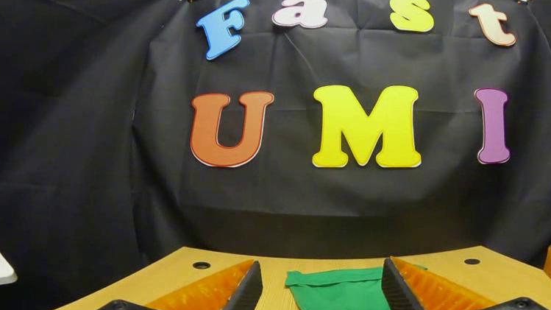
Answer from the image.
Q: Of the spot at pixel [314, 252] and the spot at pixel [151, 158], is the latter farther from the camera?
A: Yes.
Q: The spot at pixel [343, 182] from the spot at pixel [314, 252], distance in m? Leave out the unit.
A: 0.29
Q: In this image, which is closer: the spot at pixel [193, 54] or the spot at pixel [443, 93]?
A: spot at pixel [443, 93]
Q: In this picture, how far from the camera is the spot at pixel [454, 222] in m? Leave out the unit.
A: 0.63
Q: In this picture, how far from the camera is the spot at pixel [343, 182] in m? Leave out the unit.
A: 0.72
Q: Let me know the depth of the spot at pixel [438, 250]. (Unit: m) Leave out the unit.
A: 0.65
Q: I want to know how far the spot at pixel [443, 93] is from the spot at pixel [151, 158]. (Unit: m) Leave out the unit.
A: 1.14
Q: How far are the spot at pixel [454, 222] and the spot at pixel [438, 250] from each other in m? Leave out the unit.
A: 0.14
